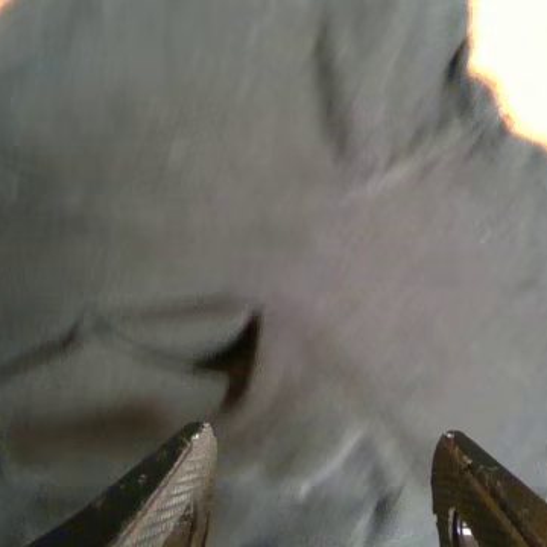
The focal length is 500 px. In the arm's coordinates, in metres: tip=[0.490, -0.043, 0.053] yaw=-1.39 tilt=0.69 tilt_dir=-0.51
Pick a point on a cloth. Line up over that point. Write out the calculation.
Cloth: pixel (199, 195)
Going straight down, the gripper lands at: (231, 395)
Offset right in the picture: about -0.011 m
Offset up in the picture: about 0.060 m
Picture right, in the arm's axes = (cos(yaw), sin(yaw)) = (cos(-1.39), sin(-1.39)) = (0.180, -0.984)
Picture up, in the arm's axes = (-sin(yaw), cos(yaw)) = (0.984, 0.180)
Move = offset right * picture right + offset up * picture up = -0.011 * (0.180, -0.984) + 0.060 * (0.984, 0.180) = (0.057, 0.022) m
Goal = tip + move = (0.490, -0.043) + (0.057, 0.022) = (0.547, -0.021) m
Length of the move = sqrt(0.057^2 + 0.022^2) = 0.061 m
Lined up already (within 0.02 m)? 0.061 >= 0.02, so no
